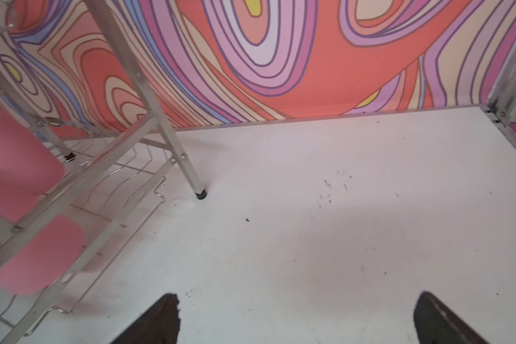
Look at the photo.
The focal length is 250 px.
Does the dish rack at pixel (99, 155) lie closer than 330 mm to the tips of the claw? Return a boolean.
true
